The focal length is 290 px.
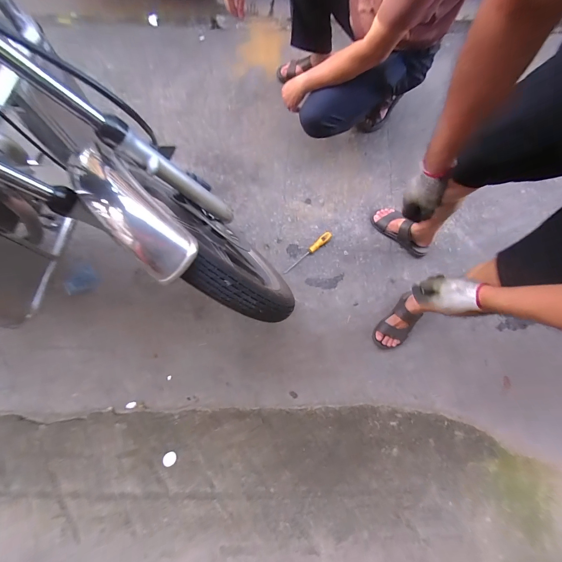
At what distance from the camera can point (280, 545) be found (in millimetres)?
827

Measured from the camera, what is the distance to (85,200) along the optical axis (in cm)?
56.4

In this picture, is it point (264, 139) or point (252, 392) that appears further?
point (264, 139)

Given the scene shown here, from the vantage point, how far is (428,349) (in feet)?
3.575

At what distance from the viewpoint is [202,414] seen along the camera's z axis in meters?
1.008

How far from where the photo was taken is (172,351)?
105.8 cm

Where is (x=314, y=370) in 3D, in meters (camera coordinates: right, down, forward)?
(0.123, 0.332, 1.066)

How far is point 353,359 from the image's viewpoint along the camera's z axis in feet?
3.515

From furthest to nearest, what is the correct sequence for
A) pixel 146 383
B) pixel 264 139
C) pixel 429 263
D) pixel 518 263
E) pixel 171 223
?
pixel 264 139 → pixel 429 263 → pixel 146 383 → pixel 518 263 → pixel 171 223

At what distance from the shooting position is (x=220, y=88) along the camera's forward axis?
1.518 m

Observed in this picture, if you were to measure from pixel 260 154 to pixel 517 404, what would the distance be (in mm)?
1456

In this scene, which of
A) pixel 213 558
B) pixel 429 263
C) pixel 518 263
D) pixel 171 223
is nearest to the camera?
pixel 171 223

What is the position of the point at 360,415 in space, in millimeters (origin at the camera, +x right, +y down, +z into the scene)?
(277, 469, 1007)

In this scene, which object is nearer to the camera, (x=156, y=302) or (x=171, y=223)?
(x=171, y=223)

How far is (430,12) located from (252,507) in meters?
1.551

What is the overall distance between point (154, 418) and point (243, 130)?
51.97 inches

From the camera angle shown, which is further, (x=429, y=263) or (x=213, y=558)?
(x=429, y=263)

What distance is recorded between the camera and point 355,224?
1238 mm

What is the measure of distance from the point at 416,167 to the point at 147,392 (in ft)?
4.832

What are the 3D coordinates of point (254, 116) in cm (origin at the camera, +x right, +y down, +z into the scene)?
(-13.6, -83.5, 146.2)

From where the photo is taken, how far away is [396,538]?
0.843m

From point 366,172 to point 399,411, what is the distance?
0.998 m

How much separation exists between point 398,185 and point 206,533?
146.6 centimetres
